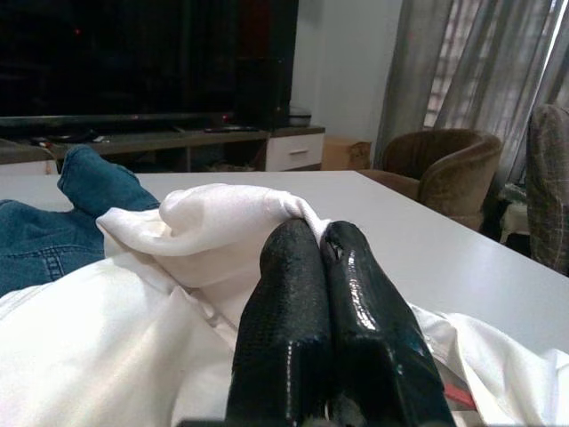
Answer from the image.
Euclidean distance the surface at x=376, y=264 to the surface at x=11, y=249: 34.4 centimeters
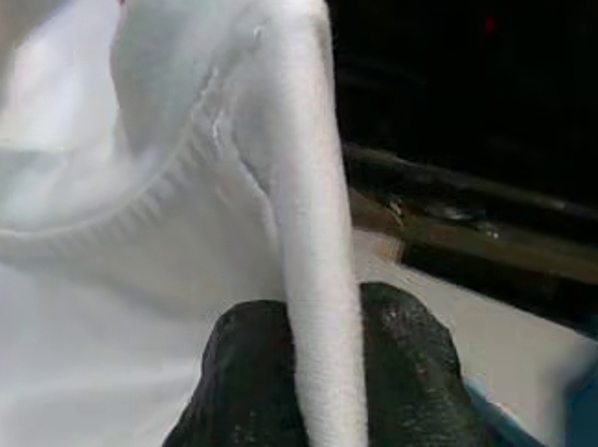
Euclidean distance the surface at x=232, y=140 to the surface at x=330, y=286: 2.5 centimeters
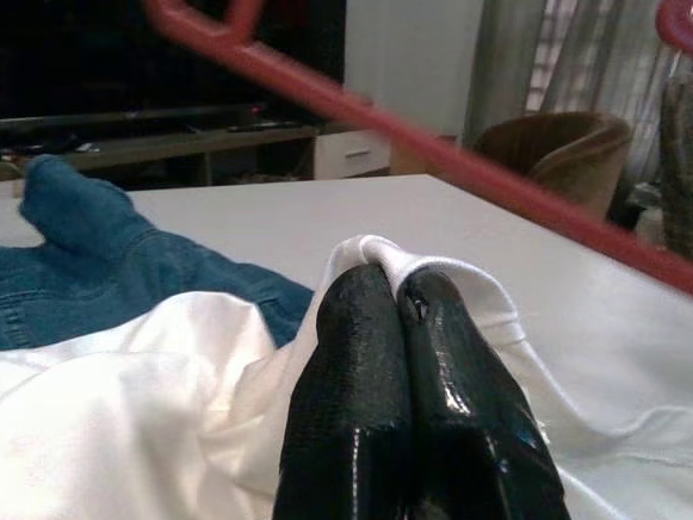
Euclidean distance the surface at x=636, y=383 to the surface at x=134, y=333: 28.2 centimeters
